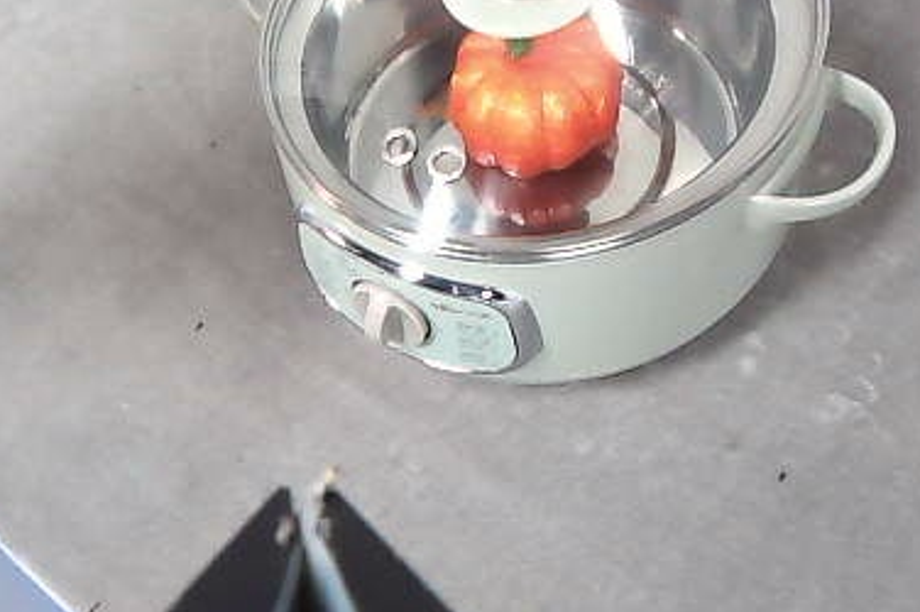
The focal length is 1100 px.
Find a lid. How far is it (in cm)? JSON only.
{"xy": [637, 84], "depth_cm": 56.1}
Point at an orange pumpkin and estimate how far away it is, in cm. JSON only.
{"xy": [534, 99], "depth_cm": 49.8}
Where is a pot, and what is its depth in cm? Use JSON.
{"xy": [583, 270], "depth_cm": 42.8}
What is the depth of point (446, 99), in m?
0.587
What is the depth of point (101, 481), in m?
0.569
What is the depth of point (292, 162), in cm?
47.8
